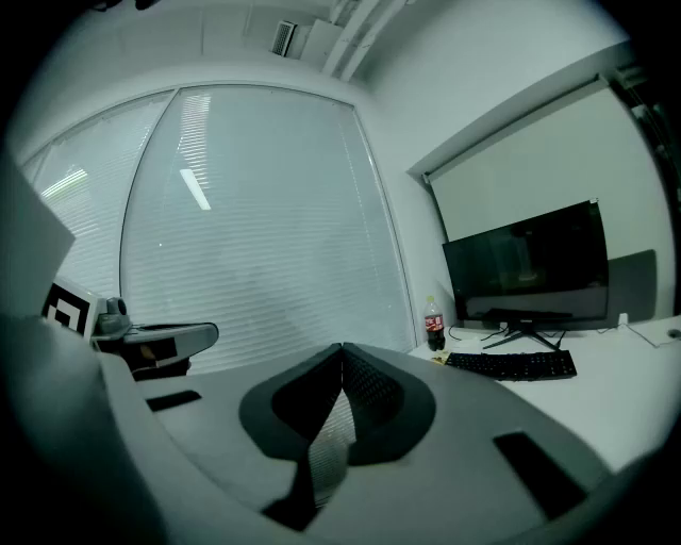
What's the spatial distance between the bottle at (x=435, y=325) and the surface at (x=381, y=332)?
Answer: Roughly 247 mm.
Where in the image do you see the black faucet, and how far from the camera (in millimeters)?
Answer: I can't answer that: there isn't a black faucet in the photo.
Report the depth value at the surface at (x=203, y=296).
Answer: The depth is 439 mm.
